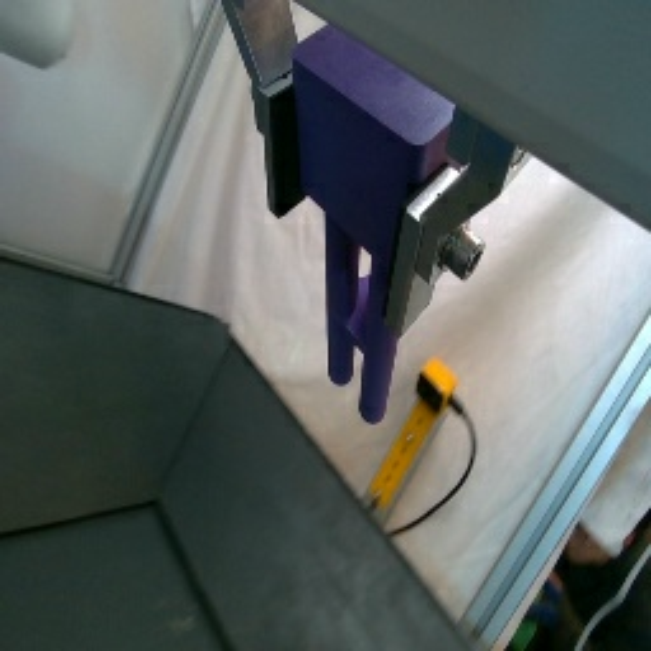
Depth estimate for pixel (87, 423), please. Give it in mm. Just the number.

468

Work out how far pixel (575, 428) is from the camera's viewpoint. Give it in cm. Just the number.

49.3

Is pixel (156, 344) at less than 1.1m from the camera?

Yes.

